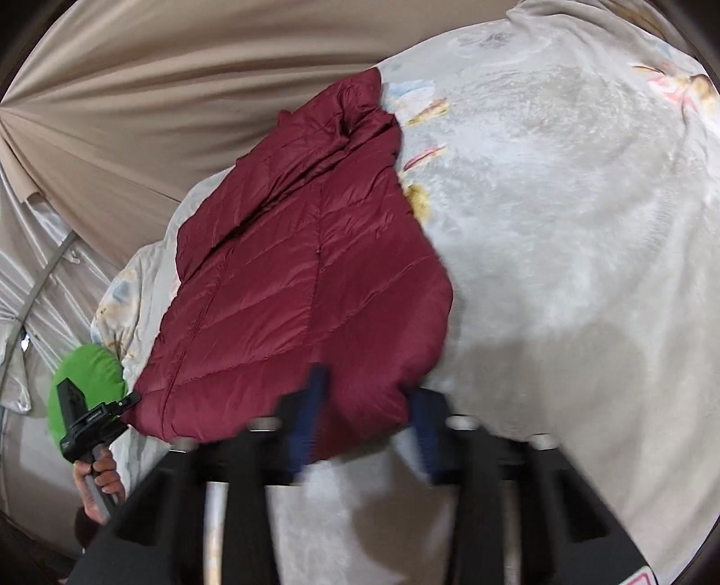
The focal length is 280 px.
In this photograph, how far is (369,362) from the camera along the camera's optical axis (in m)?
0.112

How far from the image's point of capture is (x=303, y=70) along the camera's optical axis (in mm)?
373

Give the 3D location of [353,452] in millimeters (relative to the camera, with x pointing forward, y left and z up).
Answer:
(125, 4, -75)

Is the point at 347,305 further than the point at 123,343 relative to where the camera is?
No

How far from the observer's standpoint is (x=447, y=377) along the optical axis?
11.4 centimetres

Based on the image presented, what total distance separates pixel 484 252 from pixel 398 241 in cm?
5.0

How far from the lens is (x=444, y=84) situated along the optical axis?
0.246 m

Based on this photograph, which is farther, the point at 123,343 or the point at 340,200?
the point at 123,343

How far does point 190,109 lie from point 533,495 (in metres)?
0.691

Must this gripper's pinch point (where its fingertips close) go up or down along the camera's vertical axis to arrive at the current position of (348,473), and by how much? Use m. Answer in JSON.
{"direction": "down", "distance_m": 0.049}

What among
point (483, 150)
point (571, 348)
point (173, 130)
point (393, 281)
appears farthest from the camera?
point (173, 130)

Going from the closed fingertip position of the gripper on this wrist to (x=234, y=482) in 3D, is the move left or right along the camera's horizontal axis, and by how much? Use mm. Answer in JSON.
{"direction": "left", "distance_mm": 32}

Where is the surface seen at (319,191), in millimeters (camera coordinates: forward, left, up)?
(244, 39, 103)

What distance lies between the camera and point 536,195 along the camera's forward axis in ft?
0.430

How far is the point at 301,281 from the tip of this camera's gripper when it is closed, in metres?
0.089

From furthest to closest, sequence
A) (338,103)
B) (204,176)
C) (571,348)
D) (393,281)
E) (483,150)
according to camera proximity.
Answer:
1. (204,176)
2. (338,103)
3. (483,150)
4. (393,281)
5. (571,348)

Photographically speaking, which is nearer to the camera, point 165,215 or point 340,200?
point 340,200

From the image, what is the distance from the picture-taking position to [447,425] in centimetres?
7.7

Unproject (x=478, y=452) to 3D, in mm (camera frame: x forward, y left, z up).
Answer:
(62, -31, -40)

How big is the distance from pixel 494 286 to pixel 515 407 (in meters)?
0.059

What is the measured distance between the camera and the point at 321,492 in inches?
4.81

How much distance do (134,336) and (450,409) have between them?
84.3cm

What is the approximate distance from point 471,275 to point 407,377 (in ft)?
0.214

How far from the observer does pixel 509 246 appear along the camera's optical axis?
0.128 meters

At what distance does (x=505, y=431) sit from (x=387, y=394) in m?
0.049

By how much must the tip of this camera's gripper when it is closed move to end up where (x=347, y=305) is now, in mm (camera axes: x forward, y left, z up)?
(22, 9, 35)

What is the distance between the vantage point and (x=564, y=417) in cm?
7.4
